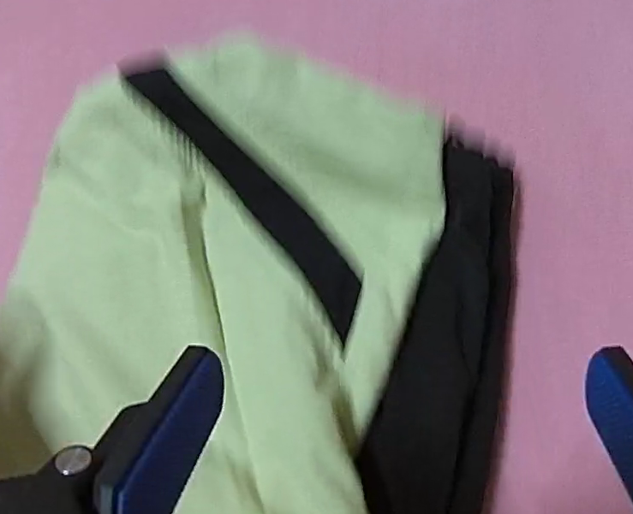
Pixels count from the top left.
Along the viewing direction, how far away is point (213, 180)?
0.289 metres.

What's the depth of point (57, 256) in this frame?
0.314 metres.

How far off is point (545, 192) from whoever took this picture?
0.263 metres.

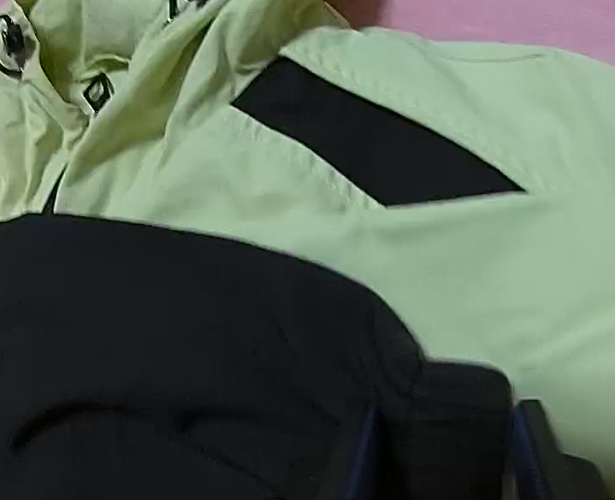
Along the viewing direction, how far away is point (470, 31)?
0.190 metres.

What's the depth of point (462, 187) in this frame?
0.142 metres.

How far off is point (588, 410) from whoever took this picture?
0.106 metres.

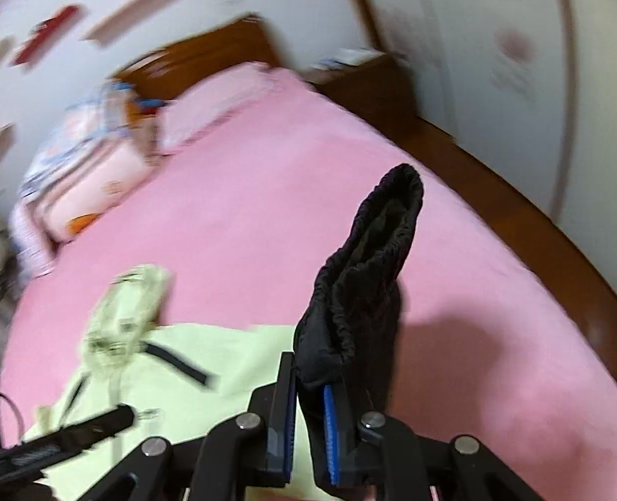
Along the viewing direction, how far away is point (461, 298)?
0.345 metres.

What's the depth of point (131, 273) in this frame?
0.654 metres.

How far off is point (534, 360) from whoever took this picture?
0.254 metres.

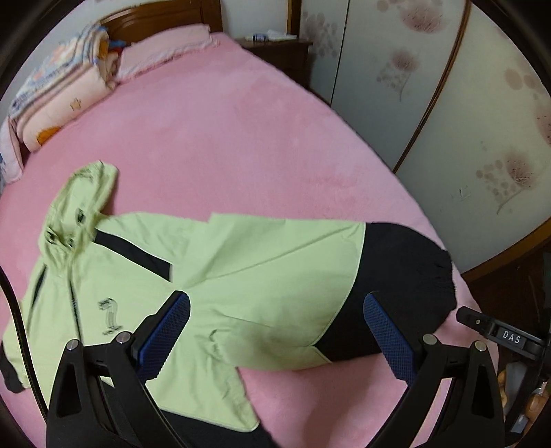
Along the viewing direction, how far away is point (419, 340)?
0.062 metres.

What's the depth of point (308, 77) in this frame?
1.369 metres.

How far off is point (438, 281) from whoever took this picture?
0.260 metres.

